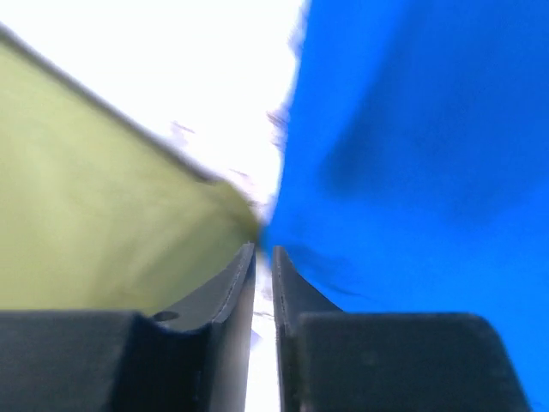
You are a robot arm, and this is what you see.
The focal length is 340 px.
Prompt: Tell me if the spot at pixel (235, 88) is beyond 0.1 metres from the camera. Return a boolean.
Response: True

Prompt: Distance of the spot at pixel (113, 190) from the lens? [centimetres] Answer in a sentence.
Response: The depth of the spot at pixel (113, 190) is 19.8 centimetres.

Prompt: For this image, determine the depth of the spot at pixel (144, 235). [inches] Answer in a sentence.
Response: The estimated depth of the spot at pixel (144, 235) from the camera is 7.3 inches.

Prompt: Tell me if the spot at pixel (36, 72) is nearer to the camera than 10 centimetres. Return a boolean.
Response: False

